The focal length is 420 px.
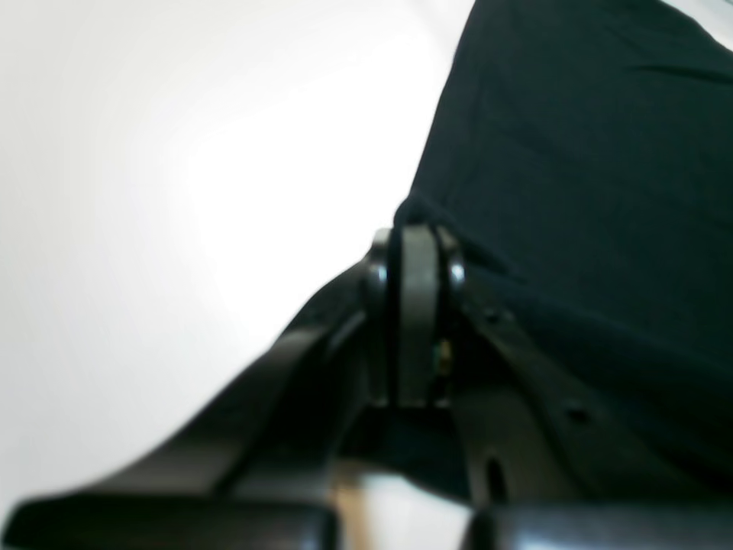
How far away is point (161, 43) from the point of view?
0.24 meters

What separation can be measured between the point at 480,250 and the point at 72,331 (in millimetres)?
189

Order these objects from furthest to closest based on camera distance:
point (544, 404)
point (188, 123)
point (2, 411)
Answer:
point (188, 123)
point (2, 411)
point (544, 404)

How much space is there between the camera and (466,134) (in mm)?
254

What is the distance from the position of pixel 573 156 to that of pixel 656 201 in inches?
2.44

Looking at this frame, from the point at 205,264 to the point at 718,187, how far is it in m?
0.33

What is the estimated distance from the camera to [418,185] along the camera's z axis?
0.23 m

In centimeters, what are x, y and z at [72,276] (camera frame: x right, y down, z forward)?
(-12.3, 0.1, 18.6)

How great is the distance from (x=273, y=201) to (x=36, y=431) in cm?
13.1

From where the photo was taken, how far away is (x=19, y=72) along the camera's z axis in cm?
22.4

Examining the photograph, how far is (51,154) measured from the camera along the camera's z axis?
8.20 inches

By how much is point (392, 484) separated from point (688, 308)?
19.9 cm

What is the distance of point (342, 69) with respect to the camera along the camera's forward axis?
0.838 feet

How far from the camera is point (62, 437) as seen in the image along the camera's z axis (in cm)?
16.2

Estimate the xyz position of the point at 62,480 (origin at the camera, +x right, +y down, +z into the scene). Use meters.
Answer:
(-0.108, 0.074, 0.156)

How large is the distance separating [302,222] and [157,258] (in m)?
0.07

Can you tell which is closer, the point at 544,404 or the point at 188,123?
the point at 544,404

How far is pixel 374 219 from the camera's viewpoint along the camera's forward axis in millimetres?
216

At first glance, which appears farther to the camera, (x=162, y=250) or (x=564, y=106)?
(x=564, y=106)

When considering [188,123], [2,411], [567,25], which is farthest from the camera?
[567,25]

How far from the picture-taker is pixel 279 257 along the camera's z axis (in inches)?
7.92

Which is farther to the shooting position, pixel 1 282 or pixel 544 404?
pixel 1 282

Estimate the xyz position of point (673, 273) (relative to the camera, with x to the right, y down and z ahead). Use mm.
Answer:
(187, -1, 236)
